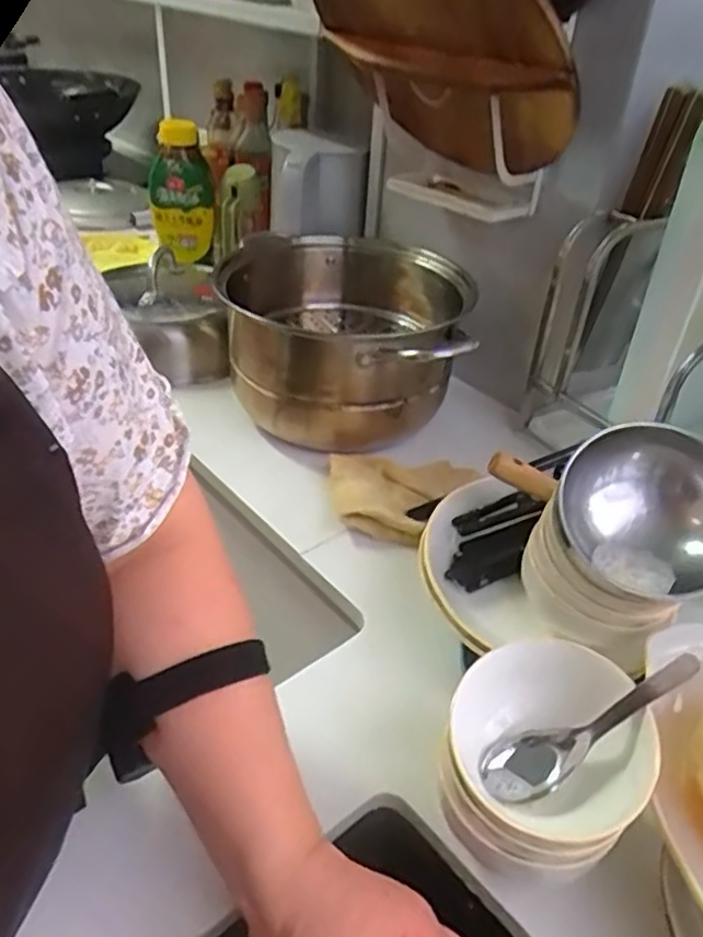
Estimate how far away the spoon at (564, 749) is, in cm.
39.8
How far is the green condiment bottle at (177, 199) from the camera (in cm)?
104.0
